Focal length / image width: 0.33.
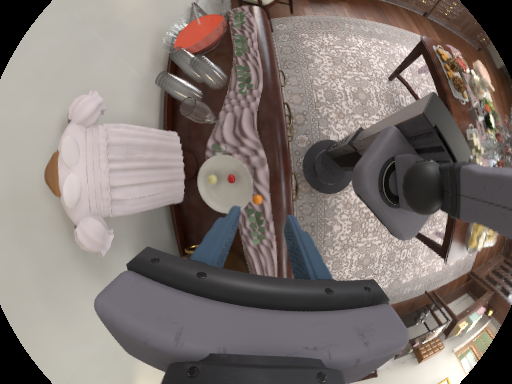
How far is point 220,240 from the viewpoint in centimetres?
11.6

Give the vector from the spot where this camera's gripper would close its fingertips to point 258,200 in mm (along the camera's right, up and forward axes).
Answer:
(0, 7, 332)

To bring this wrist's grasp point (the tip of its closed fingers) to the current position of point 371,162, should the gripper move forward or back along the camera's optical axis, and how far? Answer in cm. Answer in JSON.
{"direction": "forward", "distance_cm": 11.8}

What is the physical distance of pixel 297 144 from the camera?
1438 millimetres

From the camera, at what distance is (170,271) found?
6.1cm

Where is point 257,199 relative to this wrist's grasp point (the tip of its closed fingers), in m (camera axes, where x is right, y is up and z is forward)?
(-0.004, 0.010, 0.332)

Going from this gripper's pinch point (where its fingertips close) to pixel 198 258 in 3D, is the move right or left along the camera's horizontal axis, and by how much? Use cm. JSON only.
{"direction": "left", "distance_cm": 4.2}

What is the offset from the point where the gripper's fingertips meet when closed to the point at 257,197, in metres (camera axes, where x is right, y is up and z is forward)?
(-0.004, 0.016, 0.334)

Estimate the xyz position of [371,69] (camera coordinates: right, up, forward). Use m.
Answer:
(1.197, 1.270, 1.124)

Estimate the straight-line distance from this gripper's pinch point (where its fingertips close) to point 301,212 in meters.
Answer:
1.380

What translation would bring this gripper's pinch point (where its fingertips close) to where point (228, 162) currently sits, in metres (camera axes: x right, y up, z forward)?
(-0.095, 0.127, 0.318)

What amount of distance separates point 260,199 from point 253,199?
23 mm

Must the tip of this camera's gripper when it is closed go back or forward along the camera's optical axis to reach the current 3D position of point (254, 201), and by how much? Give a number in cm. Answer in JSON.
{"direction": "forward", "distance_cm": 33.6}

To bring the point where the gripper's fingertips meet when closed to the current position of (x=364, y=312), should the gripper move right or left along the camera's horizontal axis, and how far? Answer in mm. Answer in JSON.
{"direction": "right", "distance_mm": 37}

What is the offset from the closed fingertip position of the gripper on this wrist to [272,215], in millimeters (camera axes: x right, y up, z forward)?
(49, -47, 373)

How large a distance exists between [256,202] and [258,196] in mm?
20

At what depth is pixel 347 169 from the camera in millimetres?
1115

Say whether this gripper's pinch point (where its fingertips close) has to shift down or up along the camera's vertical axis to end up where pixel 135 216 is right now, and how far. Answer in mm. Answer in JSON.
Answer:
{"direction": "down", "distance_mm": 53}

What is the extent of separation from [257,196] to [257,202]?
0.063 feet

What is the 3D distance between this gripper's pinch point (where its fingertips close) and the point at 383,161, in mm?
329
